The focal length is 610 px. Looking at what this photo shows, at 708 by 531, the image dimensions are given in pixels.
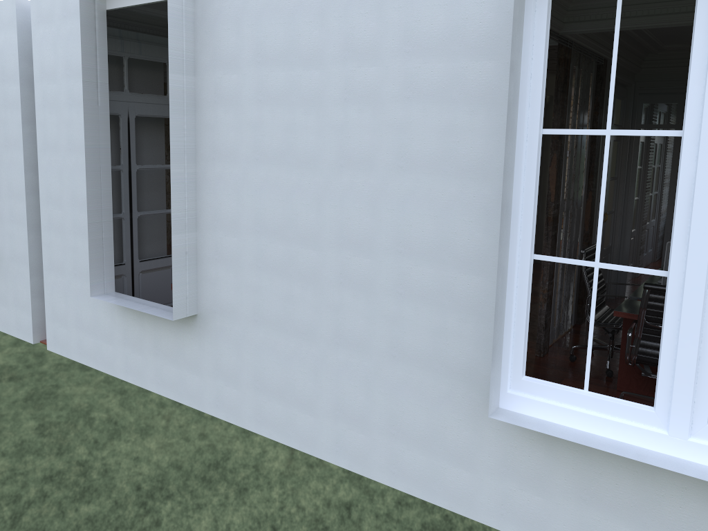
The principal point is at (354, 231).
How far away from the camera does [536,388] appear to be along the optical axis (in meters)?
2.74

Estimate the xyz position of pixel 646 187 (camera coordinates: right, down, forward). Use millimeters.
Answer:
(4269, -645, 8925)

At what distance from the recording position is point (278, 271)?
373cm

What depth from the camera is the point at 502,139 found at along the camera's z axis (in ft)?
9.31

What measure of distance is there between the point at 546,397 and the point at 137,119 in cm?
473

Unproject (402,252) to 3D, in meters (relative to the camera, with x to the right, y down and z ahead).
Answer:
(0.26, 0.11, 3.21)

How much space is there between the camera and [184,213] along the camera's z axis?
402 cm

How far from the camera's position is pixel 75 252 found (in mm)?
5001

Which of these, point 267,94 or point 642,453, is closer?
point 642,453

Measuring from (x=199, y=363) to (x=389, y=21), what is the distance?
8.56ft

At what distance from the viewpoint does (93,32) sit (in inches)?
172

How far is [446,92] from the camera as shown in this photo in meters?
2.97

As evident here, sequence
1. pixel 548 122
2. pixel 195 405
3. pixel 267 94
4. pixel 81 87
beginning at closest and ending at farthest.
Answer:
1. pixel 267 94
2. pixel 195 405
3. pixel 81 87
4. pixel 548 122

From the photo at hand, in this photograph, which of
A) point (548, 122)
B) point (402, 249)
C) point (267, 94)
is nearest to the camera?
point (402, 249)

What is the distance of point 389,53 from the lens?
3134 mm

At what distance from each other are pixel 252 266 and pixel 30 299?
9.28ft

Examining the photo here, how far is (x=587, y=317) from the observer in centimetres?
520

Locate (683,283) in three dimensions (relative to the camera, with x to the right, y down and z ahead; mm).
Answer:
(1269, 202, 2359)

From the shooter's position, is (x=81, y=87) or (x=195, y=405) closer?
(x=195, y=405)

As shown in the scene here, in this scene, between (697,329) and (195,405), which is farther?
(195,405)

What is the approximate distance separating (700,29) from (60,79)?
448 centimetres

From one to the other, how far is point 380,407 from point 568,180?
3.35m

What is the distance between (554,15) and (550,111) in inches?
208
